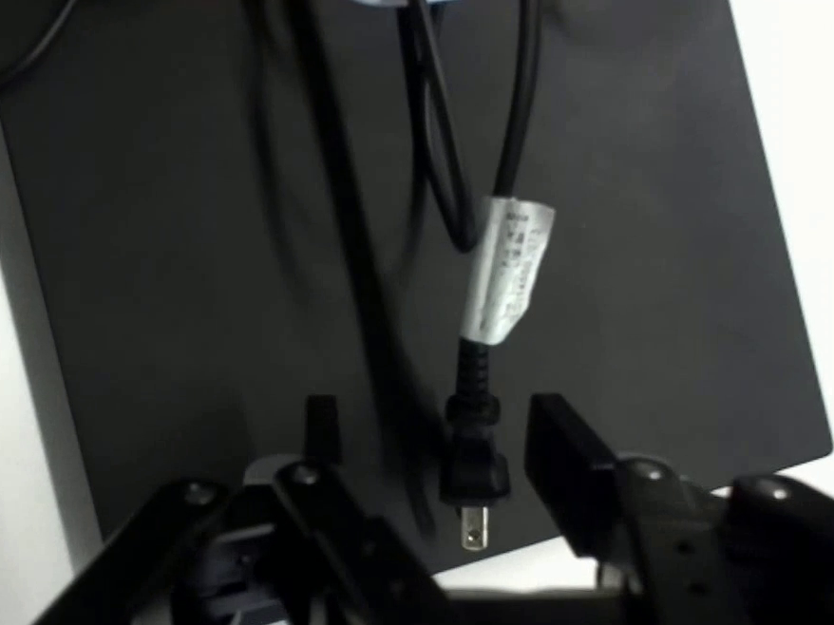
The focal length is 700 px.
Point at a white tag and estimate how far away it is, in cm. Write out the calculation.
Position in the image: (508, 257)
Edge pixels: (489, 344), (522, 200)
Size in pixels = sqrt((522 - 489)^2 + (344 - 200)^2) = 148 px
Physical size: about 3.5 cm
Distance = focal length * physical size / size in pixels = 700 * 3.5 / 148 = 16.6 cm
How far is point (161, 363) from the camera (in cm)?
19.4
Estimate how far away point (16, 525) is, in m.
0.198
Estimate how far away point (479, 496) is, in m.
0.180
